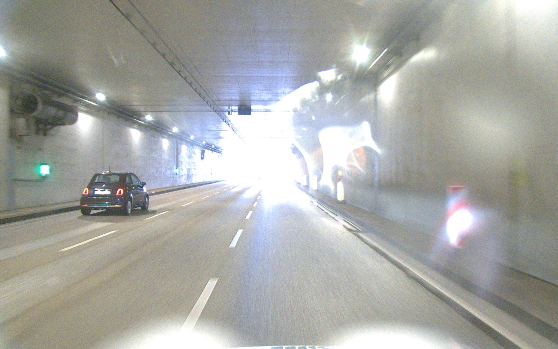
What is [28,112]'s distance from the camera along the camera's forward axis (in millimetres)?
16473

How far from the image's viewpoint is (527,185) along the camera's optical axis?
671 cm

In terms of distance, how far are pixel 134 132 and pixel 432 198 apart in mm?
23696

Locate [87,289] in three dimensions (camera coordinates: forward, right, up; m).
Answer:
(6.01, -2.51, -1.44)

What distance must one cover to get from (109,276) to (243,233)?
5.20 metres

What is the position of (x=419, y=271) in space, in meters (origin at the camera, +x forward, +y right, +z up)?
(7.43, 2.15, -1.50)

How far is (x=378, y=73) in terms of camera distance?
15684 mm

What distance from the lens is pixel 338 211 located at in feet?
62.7

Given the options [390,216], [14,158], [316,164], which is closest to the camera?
[390,216]

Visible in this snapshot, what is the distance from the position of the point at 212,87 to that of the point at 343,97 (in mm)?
5913

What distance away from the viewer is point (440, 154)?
10103mm

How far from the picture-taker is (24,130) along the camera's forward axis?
16.4m

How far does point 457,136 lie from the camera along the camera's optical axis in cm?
922

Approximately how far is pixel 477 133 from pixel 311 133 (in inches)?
1249

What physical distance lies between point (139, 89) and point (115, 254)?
1436 centimetres

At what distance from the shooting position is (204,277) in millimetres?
6815

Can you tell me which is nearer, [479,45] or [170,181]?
[479,45]

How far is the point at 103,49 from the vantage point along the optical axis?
14.6m

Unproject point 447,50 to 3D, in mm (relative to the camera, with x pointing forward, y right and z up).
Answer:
(9704, 3396, 2379)

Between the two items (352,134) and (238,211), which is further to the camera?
(352,134)

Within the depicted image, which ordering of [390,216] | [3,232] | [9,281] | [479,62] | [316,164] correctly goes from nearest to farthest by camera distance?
[9,281] → [479,62] → [3,232] → [390,216] → [316,164]

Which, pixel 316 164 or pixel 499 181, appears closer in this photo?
pixel 499 181

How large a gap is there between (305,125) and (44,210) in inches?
1019
